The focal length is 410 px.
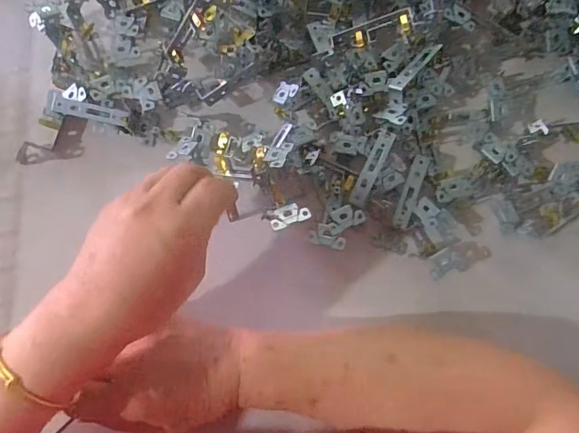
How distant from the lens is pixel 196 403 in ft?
1.00

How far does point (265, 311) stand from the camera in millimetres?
364

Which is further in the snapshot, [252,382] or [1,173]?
[1,173]

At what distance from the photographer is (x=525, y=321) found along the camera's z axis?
390 mm

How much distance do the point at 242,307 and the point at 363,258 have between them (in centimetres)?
11.7

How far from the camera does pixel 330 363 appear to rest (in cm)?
31.2

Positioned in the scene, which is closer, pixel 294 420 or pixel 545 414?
pixel 545 414

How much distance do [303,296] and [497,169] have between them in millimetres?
208

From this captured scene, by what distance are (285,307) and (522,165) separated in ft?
0.81

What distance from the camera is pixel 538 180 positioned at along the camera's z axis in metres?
0.38

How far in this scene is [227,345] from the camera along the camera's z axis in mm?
326

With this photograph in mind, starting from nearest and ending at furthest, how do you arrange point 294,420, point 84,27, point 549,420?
point 549,420
point 294,420
point 84,27

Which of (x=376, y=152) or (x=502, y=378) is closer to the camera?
(x=502, y=378)

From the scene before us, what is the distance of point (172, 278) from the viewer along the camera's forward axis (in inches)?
9.73

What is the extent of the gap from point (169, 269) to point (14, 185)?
240 mm

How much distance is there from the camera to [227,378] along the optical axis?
31.1 centimetres

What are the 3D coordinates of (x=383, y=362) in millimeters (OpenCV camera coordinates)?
(70, 108, 308)

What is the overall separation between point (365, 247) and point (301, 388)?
0.14 metres

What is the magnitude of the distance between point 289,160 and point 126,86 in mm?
163

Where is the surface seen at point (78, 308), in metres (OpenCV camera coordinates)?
(-0.123, 0.054, 0.243)

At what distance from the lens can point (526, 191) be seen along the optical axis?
39.1 cm

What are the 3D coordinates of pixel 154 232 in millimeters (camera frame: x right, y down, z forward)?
(-78, 10, 239)

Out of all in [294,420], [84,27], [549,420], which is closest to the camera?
[549,420]
